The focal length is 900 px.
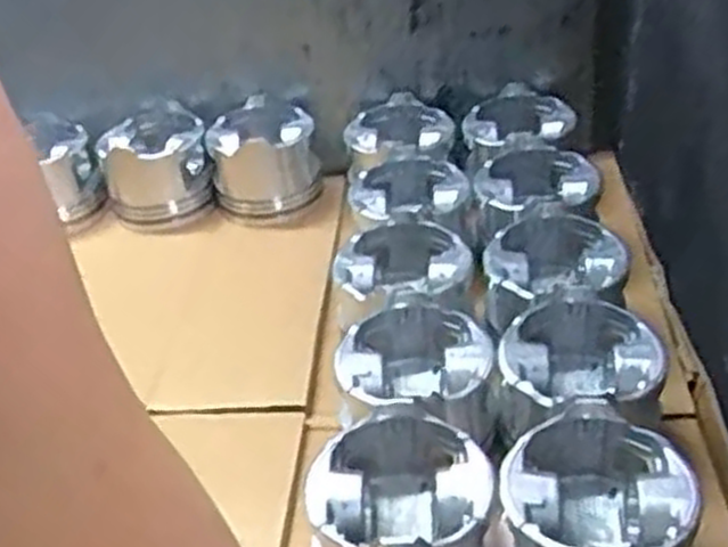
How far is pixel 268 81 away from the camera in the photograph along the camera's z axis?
90.4 centimetres

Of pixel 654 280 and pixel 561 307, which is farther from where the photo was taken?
pixel 654 280

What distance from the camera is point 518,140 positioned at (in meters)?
0.796

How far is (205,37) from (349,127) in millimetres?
171

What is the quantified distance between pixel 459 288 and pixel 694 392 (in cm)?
18.5

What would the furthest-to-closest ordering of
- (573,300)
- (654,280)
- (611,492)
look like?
(654,280), (573,300), (611,492)

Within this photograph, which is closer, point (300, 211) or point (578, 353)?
point (578, 353)

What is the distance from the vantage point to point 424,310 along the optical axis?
60.9 centimetres

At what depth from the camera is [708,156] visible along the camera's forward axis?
0.752 meters

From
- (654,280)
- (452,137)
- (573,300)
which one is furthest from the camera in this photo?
(452,137)

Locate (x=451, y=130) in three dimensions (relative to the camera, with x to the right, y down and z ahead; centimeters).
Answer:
(8.3, -13.5, 85.4)

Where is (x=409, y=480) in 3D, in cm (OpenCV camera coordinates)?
(2.8, 12.5, 54.0)

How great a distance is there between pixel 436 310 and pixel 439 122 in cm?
31.6

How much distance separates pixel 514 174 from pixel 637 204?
135 millimetres

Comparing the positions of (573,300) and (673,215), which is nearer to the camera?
(573,300)

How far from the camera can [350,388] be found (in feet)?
1.843

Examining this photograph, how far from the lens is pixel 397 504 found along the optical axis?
0.532 meters

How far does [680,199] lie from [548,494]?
42.4 cm

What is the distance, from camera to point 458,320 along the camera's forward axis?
0.606 m

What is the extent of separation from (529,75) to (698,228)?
0.739 feet

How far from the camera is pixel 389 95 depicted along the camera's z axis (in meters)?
0.892

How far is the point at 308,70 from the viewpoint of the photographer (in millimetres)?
891

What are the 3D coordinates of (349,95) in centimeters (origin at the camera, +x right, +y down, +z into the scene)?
(-1.5, -17.7, 89.6)
